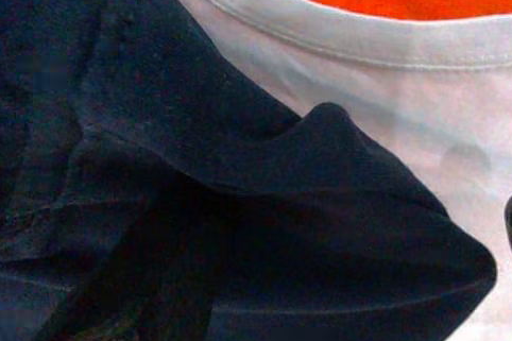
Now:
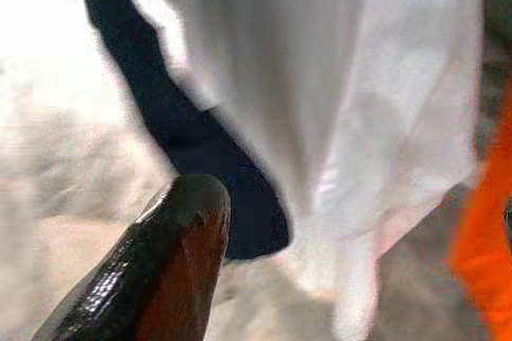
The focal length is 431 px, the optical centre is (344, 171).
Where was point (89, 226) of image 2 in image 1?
out of view
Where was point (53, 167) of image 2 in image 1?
out of view
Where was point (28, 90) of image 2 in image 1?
out of view
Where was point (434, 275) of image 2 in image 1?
out of view
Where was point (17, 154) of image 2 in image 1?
out of view
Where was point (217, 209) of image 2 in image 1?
on the gripper
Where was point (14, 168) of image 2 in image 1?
out of view
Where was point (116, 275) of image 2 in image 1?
on the gripper
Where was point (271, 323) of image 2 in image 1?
out of view
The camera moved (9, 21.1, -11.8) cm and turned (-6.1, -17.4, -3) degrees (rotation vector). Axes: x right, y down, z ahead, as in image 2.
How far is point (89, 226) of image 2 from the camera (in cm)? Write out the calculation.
Match in image 1: out of view, so can't triangulate
Depth ≈ 83.5 cm
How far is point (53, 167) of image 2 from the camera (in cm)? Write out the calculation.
Match in image 1: out of view, so can't triangulate
Depth ≈ 89.9 cm
